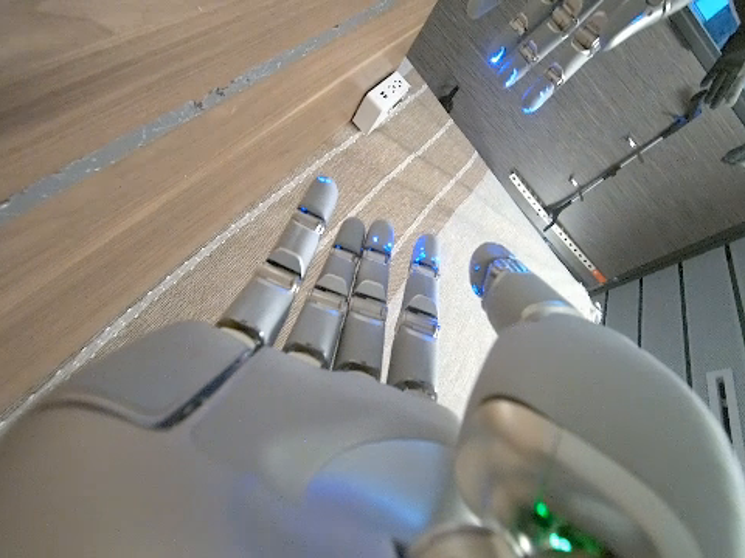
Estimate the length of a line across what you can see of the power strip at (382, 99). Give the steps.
Actual span ≈ 15.5 cm
Opposite edges: (356, 126), (404, 78)
Span in pixels = sqrt((404 - 356)^2 + (126 - 78)^2) = 68 px
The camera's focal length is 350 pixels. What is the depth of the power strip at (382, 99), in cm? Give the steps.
Depth = focal length * actual span / span in pixels = 350 * 15.5 / 68 = 79.8 cm
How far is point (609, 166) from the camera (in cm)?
181.8
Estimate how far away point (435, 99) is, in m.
0.97
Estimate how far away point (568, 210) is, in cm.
205.0
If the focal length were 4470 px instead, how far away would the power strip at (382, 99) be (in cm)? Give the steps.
Depth = focal length * actual span / span in pixels = 4470 * 15.5 / 68 = 1018.9 cm
